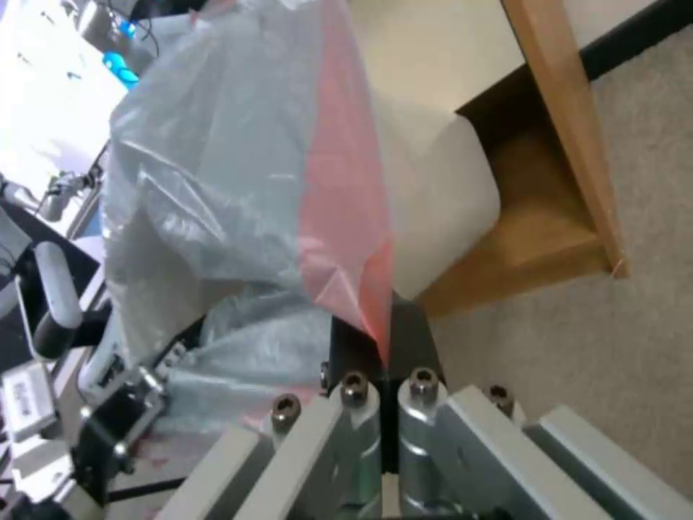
Q: Depth to the surface at (x=554, y=370), please. Report lengths in centimeters.
A: Around 46.8 centimeters.
Q: Measure how far the surface at (x=600, y=295) and the surface at (x=421, y=70) are from each other. Report lengths in centimeters.
A: 34.1 centimeters
Q: Tell me the distance between the camera and the surface at (x=551, y=188). Report lengths in centimeters.
A: 51.6 centimeters or so.
